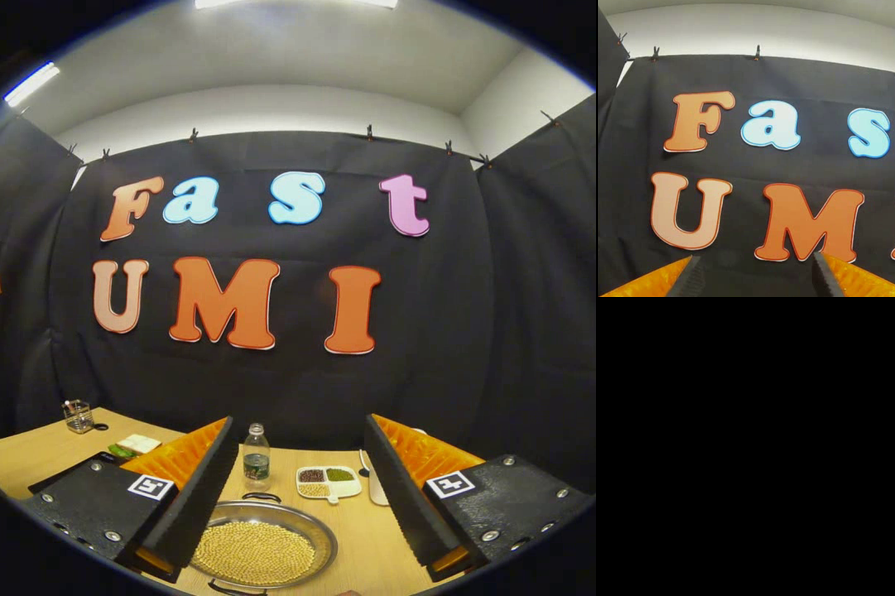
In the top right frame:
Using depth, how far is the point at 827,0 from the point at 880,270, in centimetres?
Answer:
249
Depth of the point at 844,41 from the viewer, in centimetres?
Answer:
170
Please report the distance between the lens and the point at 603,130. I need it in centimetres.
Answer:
88
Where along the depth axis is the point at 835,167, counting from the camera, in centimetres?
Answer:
78
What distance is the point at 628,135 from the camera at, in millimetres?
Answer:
901
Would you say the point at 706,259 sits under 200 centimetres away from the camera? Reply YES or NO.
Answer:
YES
